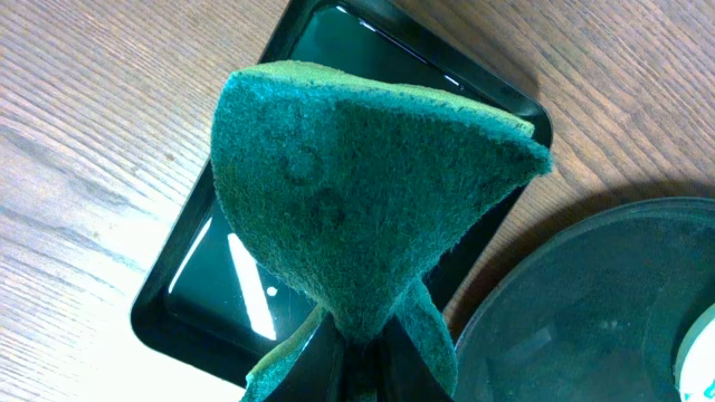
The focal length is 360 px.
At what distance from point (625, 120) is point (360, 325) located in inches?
11.90

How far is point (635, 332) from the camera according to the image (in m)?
0.316

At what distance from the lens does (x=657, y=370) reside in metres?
0.325

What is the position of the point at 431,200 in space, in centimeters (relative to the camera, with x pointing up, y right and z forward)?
(0.0, 1.5, 7.5)

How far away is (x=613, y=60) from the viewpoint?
271 mm

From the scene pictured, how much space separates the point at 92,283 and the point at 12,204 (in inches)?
2.98

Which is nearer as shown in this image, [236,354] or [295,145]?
[295,145]

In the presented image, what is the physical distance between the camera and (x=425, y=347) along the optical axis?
0.102 metres

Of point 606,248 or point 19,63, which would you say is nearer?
point 19,63

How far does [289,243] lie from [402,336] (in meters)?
0.032

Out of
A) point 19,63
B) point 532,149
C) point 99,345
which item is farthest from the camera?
point 99,345

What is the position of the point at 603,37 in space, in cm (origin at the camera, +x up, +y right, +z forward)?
(12.3, 18.2, 26.7)

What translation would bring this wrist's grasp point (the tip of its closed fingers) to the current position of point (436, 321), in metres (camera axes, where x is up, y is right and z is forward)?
(-0.001, 0.023, 0.010)

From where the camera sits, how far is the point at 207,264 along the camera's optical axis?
10.69 inches

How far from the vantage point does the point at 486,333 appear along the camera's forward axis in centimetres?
30.2

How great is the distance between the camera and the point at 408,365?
6.5 cm

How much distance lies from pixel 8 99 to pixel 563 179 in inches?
15.89

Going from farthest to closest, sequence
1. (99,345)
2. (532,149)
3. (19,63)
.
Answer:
(99,345) > (19,63) > (532,149)

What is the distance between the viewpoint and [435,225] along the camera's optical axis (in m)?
0.077

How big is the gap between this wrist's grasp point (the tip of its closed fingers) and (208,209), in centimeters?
20.0

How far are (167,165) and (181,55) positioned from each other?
7.7 cm

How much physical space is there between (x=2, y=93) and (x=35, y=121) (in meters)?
0.025

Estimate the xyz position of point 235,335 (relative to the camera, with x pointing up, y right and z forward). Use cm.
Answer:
(-10.5, -9.8, 28.5)

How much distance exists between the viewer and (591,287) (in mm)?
303

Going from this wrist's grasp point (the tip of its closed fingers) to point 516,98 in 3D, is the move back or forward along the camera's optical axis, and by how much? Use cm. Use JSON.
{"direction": "forward", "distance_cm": 14.5}

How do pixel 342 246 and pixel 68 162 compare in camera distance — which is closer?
pixel 342 246

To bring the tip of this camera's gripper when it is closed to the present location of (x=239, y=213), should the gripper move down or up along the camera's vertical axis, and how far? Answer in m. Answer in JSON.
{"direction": "up", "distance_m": 0.031}
